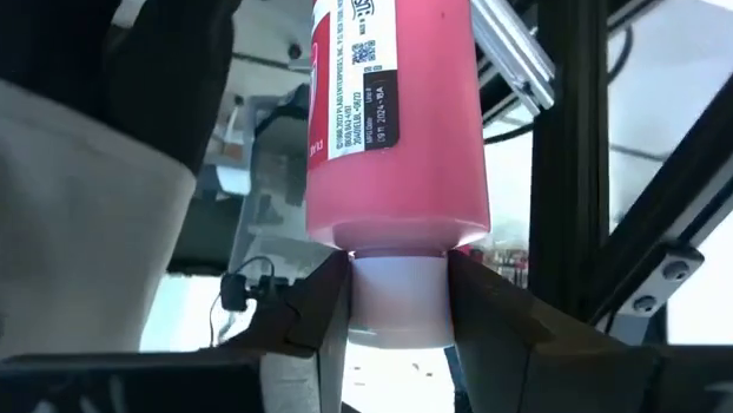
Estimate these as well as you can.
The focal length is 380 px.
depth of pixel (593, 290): 19.3 centimeters
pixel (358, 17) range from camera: 9.5 centimeters
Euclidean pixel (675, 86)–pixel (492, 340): 45.4 centimeters
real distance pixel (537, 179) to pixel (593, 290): 7.1 centimeters
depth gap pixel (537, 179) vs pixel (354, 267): 13.4 centimeters
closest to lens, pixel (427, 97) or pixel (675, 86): pixel (427, 97)
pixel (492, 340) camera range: 7.6 centimeters
